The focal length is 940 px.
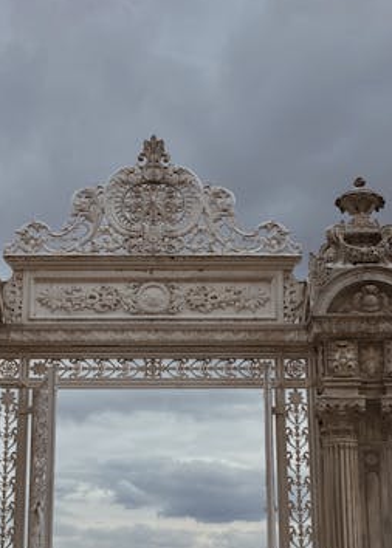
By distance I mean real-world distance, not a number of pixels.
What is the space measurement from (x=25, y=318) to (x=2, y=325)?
8.6 inches

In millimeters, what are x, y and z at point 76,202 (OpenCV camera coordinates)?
(-1071, -643, 8432)

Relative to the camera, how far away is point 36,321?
8218mm

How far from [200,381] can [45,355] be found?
138 centimetres

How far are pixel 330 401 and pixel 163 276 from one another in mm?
1834

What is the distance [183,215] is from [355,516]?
301 centimetres

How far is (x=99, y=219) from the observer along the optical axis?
843cm

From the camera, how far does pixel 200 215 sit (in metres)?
8.47

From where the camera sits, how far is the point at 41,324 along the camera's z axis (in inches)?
321

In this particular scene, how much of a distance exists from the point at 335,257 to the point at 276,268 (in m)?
0.53

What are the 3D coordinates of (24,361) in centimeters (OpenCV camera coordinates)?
(-152, 77, 817)

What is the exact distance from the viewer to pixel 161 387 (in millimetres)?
8095

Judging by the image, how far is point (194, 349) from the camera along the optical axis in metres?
8.12

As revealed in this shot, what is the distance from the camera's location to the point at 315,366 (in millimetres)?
8193

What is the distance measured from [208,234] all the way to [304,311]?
1.10 m

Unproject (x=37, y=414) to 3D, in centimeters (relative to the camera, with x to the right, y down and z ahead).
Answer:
(-138, 122, 803)

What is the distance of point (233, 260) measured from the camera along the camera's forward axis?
328 inches

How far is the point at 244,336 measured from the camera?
816 centimetres
